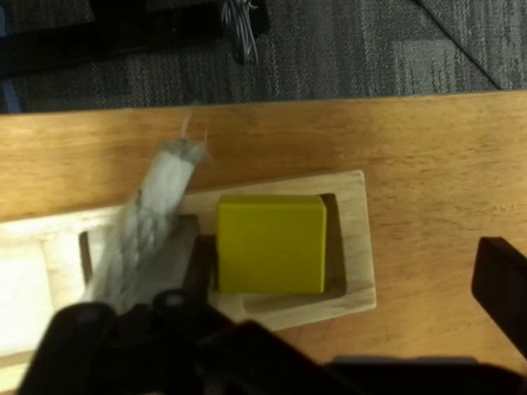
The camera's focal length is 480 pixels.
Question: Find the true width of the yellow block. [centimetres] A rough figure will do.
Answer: 3 centimetres

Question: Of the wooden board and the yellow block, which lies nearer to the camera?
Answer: The yellow block

